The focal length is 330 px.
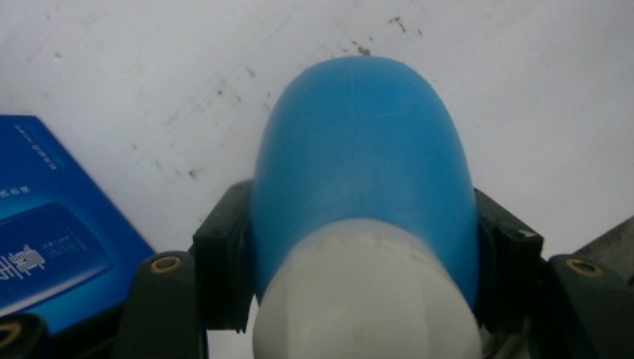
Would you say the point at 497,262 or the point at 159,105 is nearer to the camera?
the point at 497,262

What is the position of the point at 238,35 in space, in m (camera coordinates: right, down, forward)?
(-0.065, -0.119, 0.266)

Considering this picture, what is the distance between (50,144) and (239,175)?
0.555 feet

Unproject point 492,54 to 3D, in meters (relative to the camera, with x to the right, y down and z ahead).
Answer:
(0.137, -0.098, 0.252)

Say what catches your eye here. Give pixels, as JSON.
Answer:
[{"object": "bottle", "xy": [362, 171]}]

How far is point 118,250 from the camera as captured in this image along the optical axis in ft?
0.890

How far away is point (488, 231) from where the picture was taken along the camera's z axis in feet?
0.254

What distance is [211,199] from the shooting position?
0.292 metres

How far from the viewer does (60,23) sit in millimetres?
277

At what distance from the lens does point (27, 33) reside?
0.281m

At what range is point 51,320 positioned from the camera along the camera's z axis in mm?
199

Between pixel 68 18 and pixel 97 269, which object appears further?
pixel 68 18

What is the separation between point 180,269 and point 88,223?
25.3 centimetres

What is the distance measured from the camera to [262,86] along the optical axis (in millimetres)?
271

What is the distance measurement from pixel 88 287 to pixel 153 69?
0.180 meters

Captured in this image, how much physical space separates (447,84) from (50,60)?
13.45 inches

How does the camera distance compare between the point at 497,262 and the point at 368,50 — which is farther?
the point at 368,50

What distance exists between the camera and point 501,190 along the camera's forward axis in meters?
0.270
